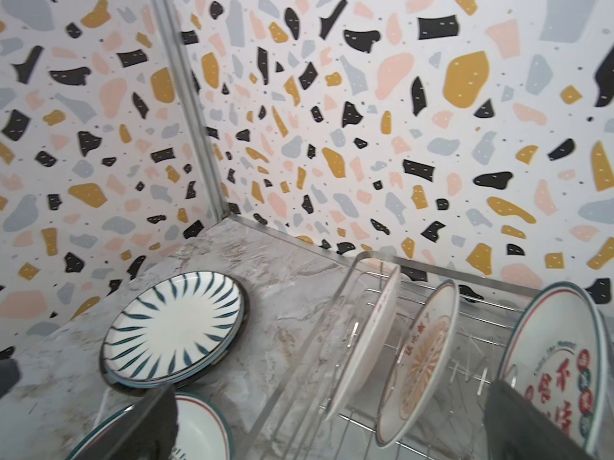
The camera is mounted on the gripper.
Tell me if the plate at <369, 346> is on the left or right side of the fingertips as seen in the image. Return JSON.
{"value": "right"}
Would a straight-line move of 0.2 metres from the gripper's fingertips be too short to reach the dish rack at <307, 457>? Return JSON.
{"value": true}
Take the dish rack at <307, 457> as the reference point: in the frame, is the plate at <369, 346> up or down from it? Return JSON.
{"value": "up"}
